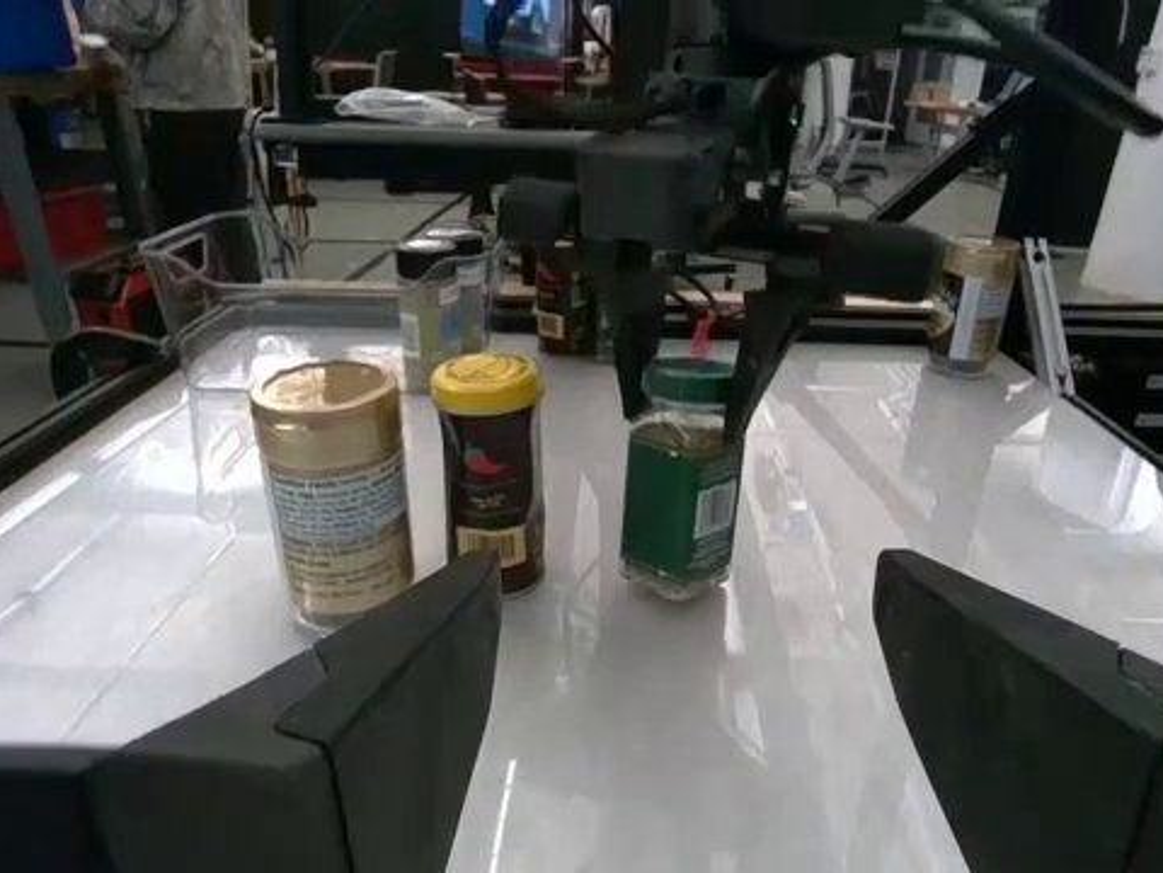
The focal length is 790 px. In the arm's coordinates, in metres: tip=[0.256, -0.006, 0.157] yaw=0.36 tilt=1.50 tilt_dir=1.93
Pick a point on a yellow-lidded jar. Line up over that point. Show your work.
Yellow-lidded jar: pixel (485, 469)
Where the gripper would land: below the picture
Offset right in the picture ~ -0.067 m
Offset up in the picture ~ 0.220 m
Picture right, in the arm's axes = (cos(yaw), sin(yaw)) = (cos(0.36), sin(0.36)) = (0.936, 0.352)
Picture up, in the arm's axes = (-sin(yaw), cos(yaw)) = (-0.352, 0.936)
Move = offset right * picture right + offset up * picture up = -0.067 * (0.936, 0.352) + 0.220 * (-0.352, 0.936) = (-0.140, 0.182) m
Target = tip + move = (0.256, -0.006) + (-0.140, 0.182) = (0.116, 0.176) m
Length of the move = sqrt((-0.140)**2 + 0.182**2) = 0.230 m
Lined up already (within 0.02 m)? 0.230 >= 0.02, so no
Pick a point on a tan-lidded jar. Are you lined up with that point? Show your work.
Tan-lidded jar: pixel (330, 488)
Where the gripper would land: below the picture
Offset right in the picture ~ -0.123 m
Offset up in the picture ~ 0.185 m
Picture right, in the arm's axes = (cos(yaw), sin(yaw)) = (cos(0.36), sin(0.36)) = (0.936, 0.352)
Picture up, in the arm's axes = (-sin(yaw), cos(yaw)) = (-0.352, 0.936)
Move = offset right * picture right + offset up * picture up = -0.123 * (0.936, 0.352) + 0.185 * (-0.352, 0.936) = (-0.180, 0.130) m
Target = tip + move = (0.256, -0.006) + (-0.180, 0.130) = (0.076, 0.124) m
Length of the move = sqrt((-0.180)**2 + 0.130**2) = 0.222 m
Lined up (within 0.02 m)? 0.222 >= 0.02, so no
